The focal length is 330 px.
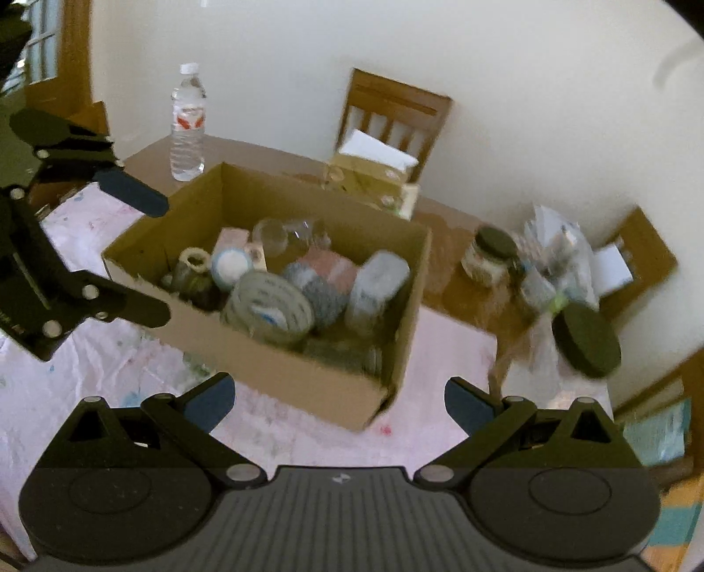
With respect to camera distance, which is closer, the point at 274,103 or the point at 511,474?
the point at 511,474

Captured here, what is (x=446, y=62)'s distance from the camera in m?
0.897

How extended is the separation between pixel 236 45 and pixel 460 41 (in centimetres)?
91.6

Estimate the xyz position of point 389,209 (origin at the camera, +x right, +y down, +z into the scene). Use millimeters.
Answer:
(79, -157, 532)

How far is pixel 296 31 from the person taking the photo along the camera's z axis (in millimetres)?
949

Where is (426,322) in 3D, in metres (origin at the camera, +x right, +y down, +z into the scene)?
(0.108, 0.026, 0.413)

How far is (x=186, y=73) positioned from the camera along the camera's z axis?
39.5cm

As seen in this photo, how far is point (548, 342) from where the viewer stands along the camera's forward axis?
27.5cm

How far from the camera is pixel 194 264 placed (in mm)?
394

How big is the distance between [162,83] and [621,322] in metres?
2.380

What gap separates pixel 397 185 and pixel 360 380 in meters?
0.376

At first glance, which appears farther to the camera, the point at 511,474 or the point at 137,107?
the point at 137,107

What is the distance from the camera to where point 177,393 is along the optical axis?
0.289m

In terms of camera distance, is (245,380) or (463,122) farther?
(463,122)

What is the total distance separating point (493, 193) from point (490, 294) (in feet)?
2.972

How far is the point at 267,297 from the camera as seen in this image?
1.010ft

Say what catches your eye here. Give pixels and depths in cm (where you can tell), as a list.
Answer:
- water bottle (188, 128)
- white cylinder (379, 286): 32.6 cm
- cardboard box (273, 365): 24.7 cm
- pale pink cloth (110, 361): 28.8 cm
- grey scrubber (317, 291): 34.6 cm
- tape roll (269, 308): 29.7 cm

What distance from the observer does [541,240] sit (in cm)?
92.2
